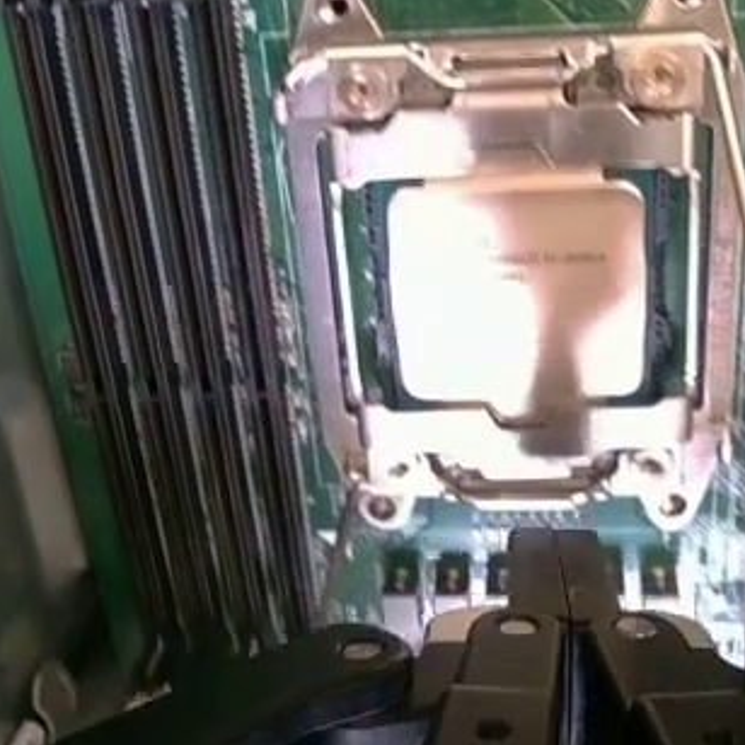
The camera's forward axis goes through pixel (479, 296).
> Assuming the axes x right, y down, z forward, what is the location of the CPU socket in centimeters relative to the camera?
(0.6, -1.2, 15.8)
> so where's the small square silver-topped cpu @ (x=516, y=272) relative to the camera? x, y, z please, in centimeters, axes x right, y down, z forward.
(0.6, -0.4, 16.1)
